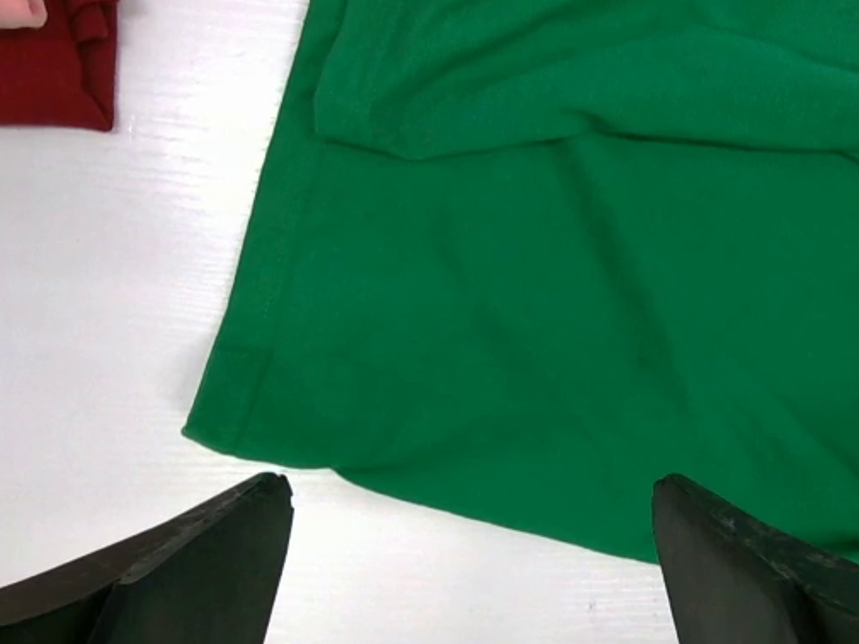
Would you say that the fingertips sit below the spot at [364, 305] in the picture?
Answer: Yes.
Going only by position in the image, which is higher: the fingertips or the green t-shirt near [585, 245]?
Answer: The green t-shirt near [585, 245] is higher in the image.
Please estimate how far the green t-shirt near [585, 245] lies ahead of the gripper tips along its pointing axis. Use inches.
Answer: Looks like 5.3 in.
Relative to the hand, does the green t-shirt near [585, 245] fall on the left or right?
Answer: Pretty sure it's right.
